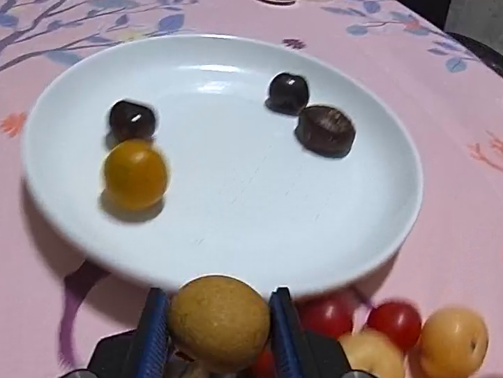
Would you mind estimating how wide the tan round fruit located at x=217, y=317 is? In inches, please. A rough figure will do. 1 in
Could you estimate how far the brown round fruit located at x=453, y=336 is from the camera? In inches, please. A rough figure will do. 7 in
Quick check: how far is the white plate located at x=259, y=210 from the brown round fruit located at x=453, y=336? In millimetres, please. 134 mm
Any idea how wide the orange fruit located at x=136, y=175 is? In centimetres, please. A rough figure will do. 3 cm
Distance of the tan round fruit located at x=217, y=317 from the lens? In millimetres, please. 109 mm
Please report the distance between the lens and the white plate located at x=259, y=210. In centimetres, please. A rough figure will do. 26 cm
